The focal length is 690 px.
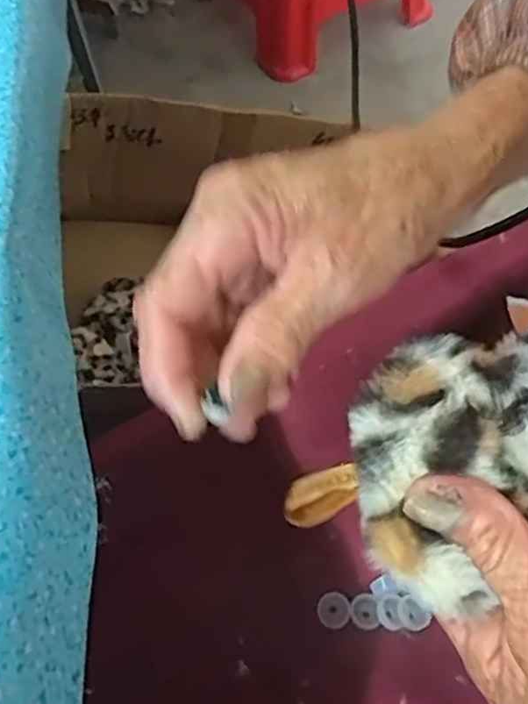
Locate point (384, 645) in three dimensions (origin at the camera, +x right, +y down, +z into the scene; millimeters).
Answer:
(59, 141, 341)

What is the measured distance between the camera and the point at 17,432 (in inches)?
7.89

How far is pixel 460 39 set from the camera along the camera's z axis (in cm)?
31.5

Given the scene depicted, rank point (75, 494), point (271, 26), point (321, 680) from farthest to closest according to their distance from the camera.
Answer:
1. point (271, 26)
2. point (321, 680)
3. point (75, 494)

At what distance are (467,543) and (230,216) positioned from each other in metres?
0.125

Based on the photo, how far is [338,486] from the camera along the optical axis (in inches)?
9.43

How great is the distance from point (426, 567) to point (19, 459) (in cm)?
12.3

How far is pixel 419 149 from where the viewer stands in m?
0.226

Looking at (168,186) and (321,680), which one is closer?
(321,680)

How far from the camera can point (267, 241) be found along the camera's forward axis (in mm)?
225

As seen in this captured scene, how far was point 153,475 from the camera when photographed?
25.51 inches

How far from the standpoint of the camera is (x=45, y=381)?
8.64 inches

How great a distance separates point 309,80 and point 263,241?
1175 millimetres

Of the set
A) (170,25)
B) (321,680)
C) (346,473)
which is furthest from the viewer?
(170,25)

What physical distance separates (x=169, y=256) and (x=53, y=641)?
4.49 inches

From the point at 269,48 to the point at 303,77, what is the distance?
0.092 meters

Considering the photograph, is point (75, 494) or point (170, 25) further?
point (170, 25)

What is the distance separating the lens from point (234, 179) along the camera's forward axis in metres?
0.222

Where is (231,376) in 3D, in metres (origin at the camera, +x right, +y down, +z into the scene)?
(-0.010, 0.007, 0.223)

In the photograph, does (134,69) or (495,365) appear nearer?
(495,365)

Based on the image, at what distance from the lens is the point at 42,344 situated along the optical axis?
0.735 feet

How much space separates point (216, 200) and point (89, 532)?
0.108 m

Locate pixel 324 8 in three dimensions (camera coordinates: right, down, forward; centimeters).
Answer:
(11.1, -63.5, 124.2)
